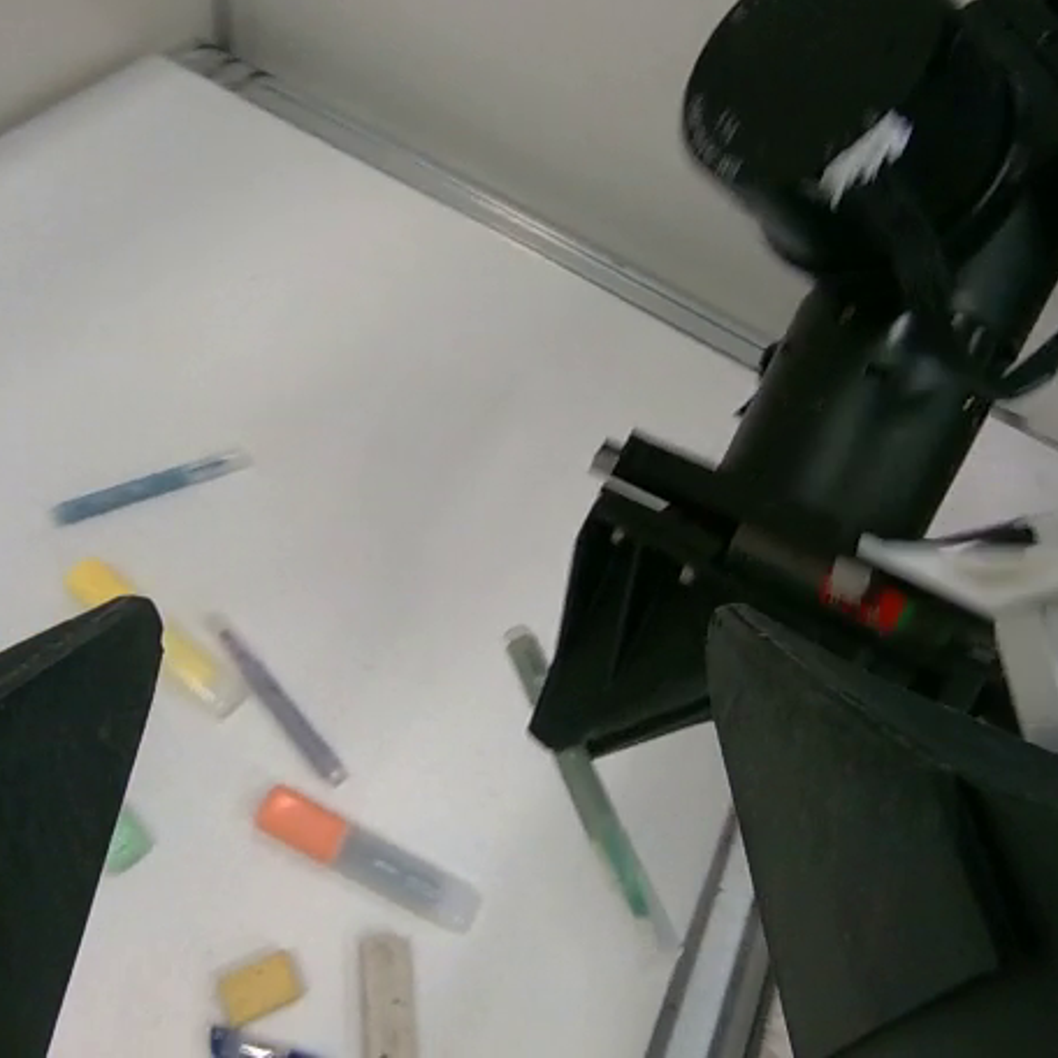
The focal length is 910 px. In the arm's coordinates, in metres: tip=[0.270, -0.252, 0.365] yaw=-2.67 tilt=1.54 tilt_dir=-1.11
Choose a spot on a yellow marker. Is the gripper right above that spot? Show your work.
Yellow marker: at (263, 987)
Where the gripper would land: (289, 989)
Error right in the image ≈ -0.012 m
Error up in the image ≈ 0.001 m
Image right, in the arm's axes = (cos(yaw), sin(yaw)) = (cos(-2.67), sin(-2.67)) = (-0.891, -0.454)
Image up, in the arm's axes = (-sin(yaw), cos(yaw)) = (0.454, -0.891)
Move = error right · image right + error up · image up = -0.012 · (-0.891, -0.454) + 0.001 · (0.454, -0.891) = (0.011, 0.005) m
Target = tip + move = (0.270, -0.252) + (0.011, 0.005) = (0.281, -0.247) m
Length of the move = √(0.011² + 0.005²) = 0.012 m
Lined up (within 0.02 m)? 0.012 < 0.02, so yes
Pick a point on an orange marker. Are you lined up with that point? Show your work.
Orange marker: at (288, 815)
Where the gripper would land: (289, 989)
Error right in the image ≈ -0.011 m
Error up in the image ≈ 0.076 m
Image right, in the arm's axes = (cos(yaw), sin(yaw)) = (cos(-2.67), sin(-2.67)) = (-0.891, -0.454)
Image up, in the arm's axes = (-sin(yaw), cos(yaw)) = (0.454, -0.891)
Move = error right · image right + error up · image up = -0.011 · (-0.891, -0.454) + 0.076 · (0.454, -0.891) = (0.044, -0.063) m
Target = tip + move = (0.270, -0.252) + (0.044, -0.063) = (0.314, -0.315) m
Length of the move = √(0.044² + (-0.063)²) = 0.077 m
Lined up (within 0.02 m)? 0.077 ≥ 0.02, so no
